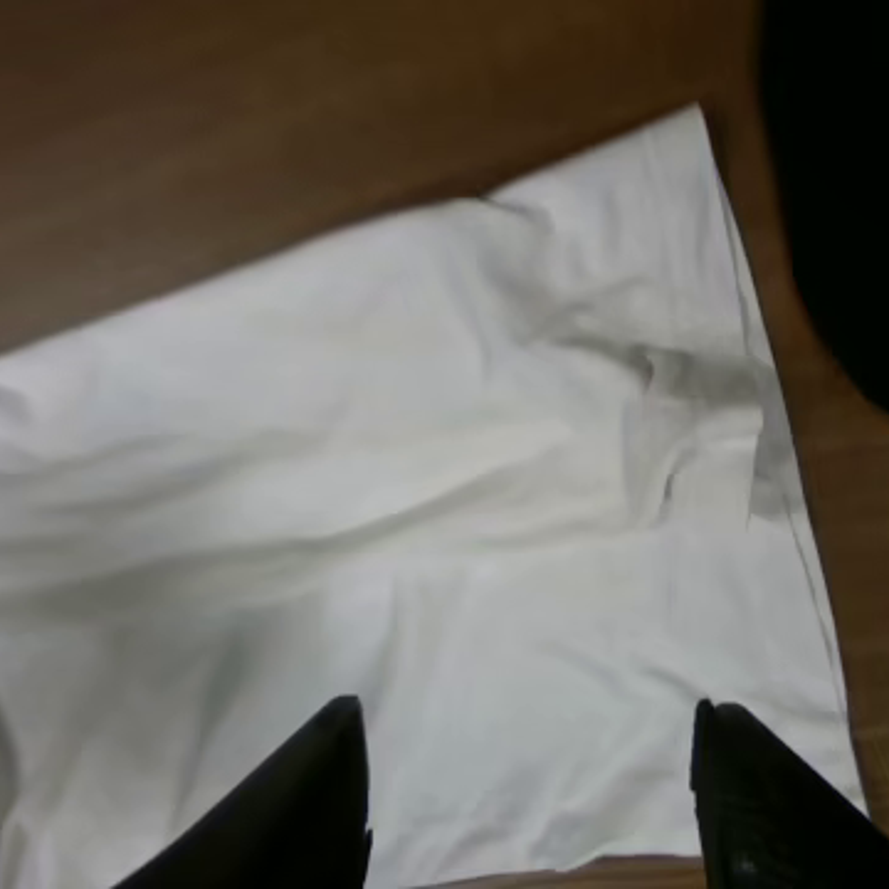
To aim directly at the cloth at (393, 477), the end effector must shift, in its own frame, down.
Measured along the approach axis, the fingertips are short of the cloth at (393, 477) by 260 mm.
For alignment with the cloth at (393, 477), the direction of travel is left.
